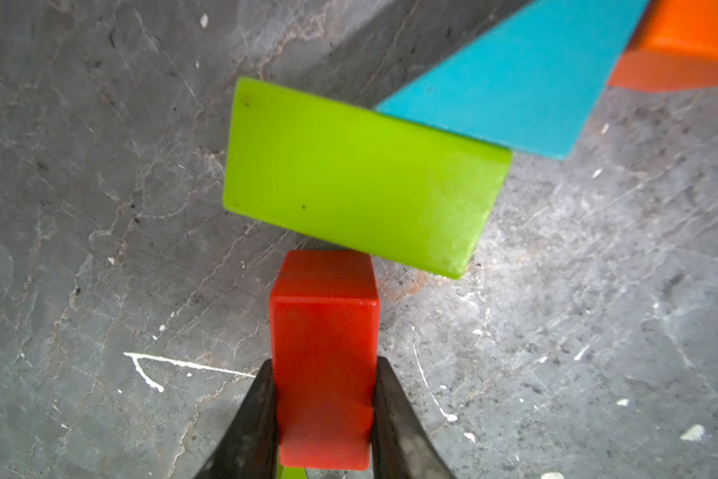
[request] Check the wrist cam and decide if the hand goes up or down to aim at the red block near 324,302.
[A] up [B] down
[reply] A
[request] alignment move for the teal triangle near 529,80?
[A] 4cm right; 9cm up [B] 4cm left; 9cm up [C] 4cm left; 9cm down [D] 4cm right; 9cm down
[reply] A
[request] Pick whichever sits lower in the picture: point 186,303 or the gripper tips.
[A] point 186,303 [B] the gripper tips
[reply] B
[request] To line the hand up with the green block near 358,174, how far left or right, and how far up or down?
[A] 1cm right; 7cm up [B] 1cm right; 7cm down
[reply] A
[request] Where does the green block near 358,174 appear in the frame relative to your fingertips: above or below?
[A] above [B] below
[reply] A
